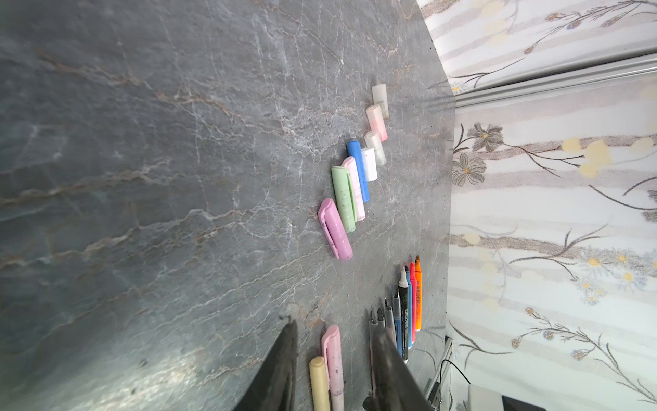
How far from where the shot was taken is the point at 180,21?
0.104m

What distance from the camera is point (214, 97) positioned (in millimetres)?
118

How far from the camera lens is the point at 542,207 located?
0.631 m

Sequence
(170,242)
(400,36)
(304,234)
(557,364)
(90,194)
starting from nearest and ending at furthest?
(90,194), (170,242), (304,234), (400,36), (557,364)

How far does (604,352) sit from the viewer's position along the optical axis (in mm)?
559

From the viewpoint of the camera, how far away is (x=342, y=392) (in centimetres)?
20.8

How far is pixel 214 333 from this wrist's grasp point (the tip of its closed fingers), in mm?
71

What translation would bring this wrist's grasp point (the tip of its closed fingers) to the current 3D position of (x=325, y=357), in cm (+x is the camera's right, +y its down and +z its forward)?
(-0.7, 7.1, 9.7)

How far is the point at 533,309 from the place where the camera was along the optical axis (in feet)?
2.092

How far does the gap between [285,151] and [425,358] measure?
534 millimetres

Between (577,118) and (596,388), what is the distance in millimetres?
638

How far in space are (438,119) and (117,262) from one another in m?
0.571

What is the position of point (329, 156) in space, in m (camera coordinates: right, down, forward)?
(-0.004, -0.038, 0.199)

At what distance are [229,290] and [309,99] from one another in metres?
0.135

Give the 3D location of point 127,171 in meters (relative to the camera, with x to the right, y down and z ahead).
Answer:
(-0.082, -0.012, 0.092)

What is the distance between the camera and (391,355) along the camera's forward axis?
0.073 meters

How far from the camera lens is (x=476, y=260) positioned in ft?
2.361

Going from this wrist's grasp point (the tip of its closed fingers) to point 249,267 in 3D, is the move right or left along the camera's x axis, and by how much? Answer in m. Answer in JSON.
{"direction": "left", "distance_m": 0.051}

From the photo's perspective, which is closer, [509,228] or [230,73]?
[230,73]

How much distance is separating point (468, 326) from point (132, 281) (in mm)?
879

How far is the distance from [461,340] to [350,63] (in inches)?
33.19

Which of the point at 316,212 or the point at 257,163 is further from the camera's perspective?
the point at 316,212

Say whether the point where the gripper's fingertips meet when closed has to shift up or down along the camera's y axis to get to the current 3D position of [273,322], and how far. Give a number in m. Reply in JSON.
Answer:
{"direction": "down", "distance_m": 0.025}

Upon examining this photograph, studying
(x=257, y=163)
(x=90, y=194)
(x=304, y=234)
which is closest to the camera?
(x=90, y=194)

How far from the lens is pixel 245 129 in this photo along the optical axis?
0.133 m

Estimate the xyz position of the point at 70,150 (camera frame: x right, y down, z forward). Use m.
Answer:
(-0.091, -0.017, 0.079)

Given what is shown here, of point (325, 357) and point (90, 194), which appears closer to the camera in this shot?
point (90, 194)
